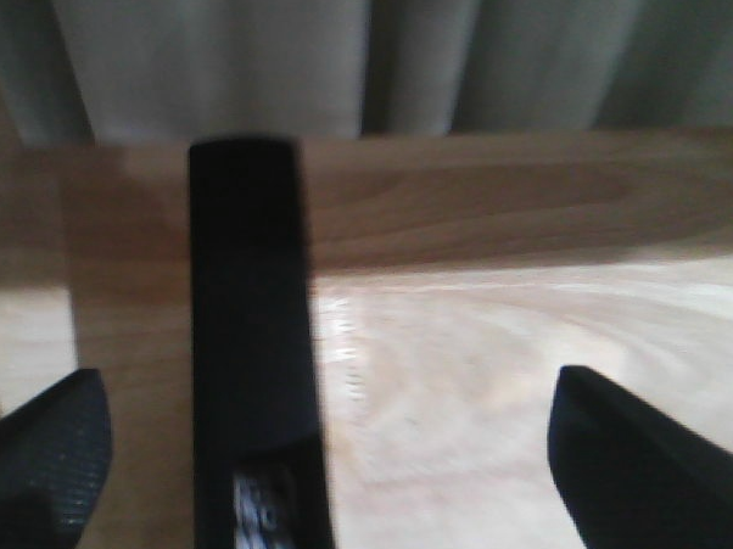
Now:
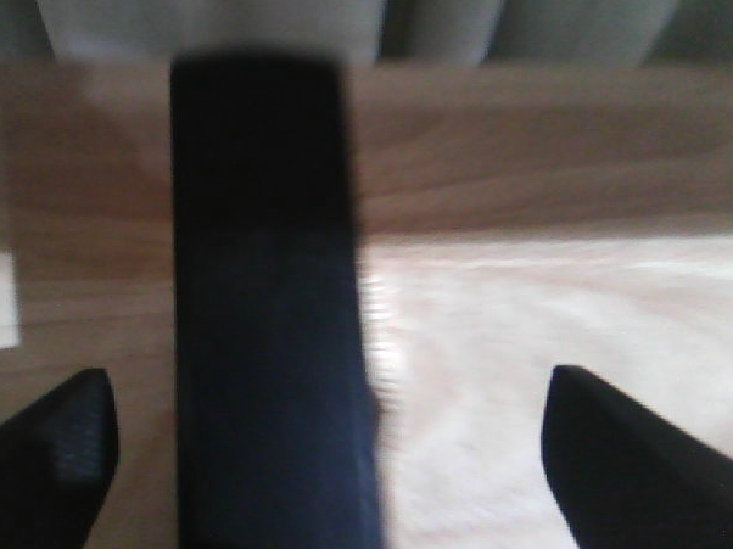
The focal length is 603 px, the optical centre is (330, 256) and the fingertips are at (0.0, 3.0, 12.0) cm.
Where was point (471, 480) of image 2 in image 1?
[414, 446]
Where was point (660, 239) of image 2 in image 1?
[576, 266]
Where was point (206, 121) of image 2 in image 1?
[214, 182]
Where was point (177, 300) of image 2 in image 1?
[193, 318]
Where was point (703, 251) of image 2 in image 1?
[611, 275]
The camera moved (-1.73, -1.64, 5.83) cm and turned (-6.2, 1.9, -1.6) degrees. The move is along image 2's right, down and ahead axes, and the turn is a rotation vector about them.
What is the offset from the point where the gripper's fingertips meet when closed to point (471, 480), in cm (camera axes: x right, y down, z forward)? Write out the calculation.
Match in image 1: (414, 446)
Lens distortion: small
With the camera's turn undone = (414, 446) rotated by (6.2, -1.9, 1.6) degrees = (387, 378)
Parallax in y = 378 - 480 = -102 px
Pixels from centre = 378 - 256 = 122 px
Depth = (focal length · move down - pixels from centre · move ahead) / parallax = (603 · (-1.64) - 122 · 5.83) / (-102) = (-988.92 - 711.26) / (-102) = -1700.18 / (-102) = 16.7 cm
Right of the camera = (x - centre x) · depth / focal length = (471 - 330) · 16.7 / 603 = 3.9 cm
Down from the camera = (y - centre y) · depth / focal length = (480 - 256) · 16.7 / 603 = 6.2 cm
Offset = (right, down, depth) - fingertips = (3.9, 6.2, 16.7) - (0.0, 3.0, 12.0) = (3.9, 3.2, 4.7) cm
If I closed now, would that point be between the fingertips? no
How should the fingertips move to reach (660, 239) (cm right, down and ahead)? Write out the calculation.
Match in image 1: (576, 266)
Lens distortion: small
With the camera's turn undone = (576, 266) rotated by (6.2, -1.9, 1.6) degrees = (554, 207)
Parallax in x = 554 - 660 = -106 px
Pixels from centre = 554 - 330 = 224 px
Depth = (focal length · move right - pixels from centre · move ahead) / parallax = (603 · (-1.73) - 224 · 5.83) / (-106) = (-1043.19 - 1305.92) / (-106) = -2349.11 / (-106) = 22.2 cm
Right of the camera ≈ 12.0 cm
Down from the camera ≈ -0.6 cm
Offset = (right, down, depth) - fingertips = (12.0, -0.6, 22.2) - (0.0, 3.0, 12.0) = (12.0, -3.6, 10.2) cm
If I closed now, would that point be between the fingertips? no
